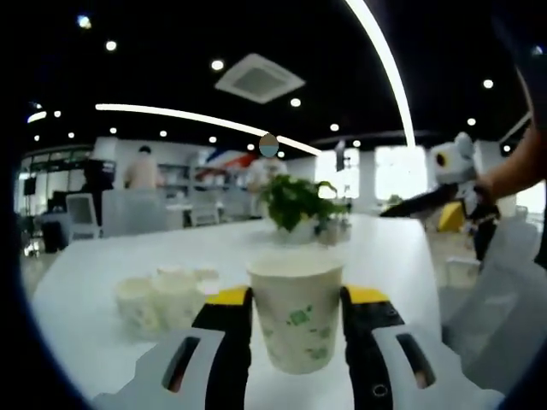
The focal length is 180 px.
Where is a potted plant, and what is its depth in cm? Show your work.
Pixel: (297, 209)
Edges: (274, 222), (329, 183)
Size in the image = √((329 − 274)² + (222 − 183)²) = 67 px
Real size ≈ 29.2 cm
Depth = focal length × real size / size in the image = 180 × 29.2 / 67 = 78.4 cm
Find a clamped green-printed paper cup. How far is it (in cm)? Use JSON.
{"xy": [295, 282], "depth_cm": 8.9}
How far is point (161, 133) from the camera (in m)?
3.73
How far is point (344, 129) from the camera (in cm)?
464.6
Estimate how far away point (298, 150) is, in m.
6.26
